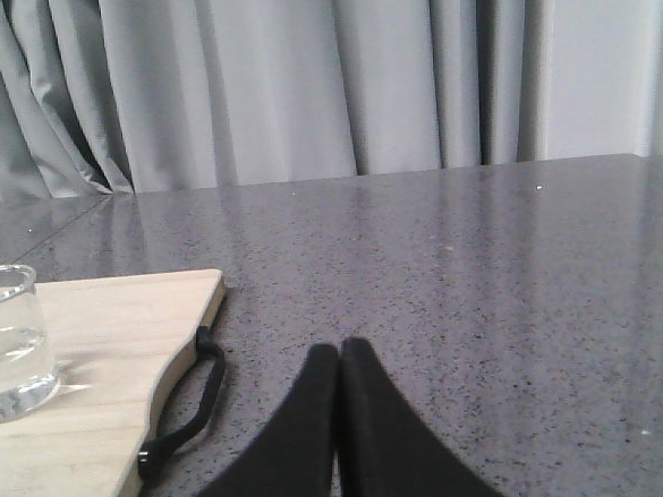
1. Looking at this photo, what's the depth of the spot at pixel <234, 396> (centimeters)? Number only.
29.2
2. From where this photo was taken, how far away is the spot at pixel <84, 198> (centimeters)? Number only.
72.1
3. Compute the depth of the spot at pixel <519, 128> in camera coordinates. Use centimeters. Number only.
72.1
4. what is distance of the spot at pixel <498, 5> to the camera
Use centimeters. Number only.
64.1
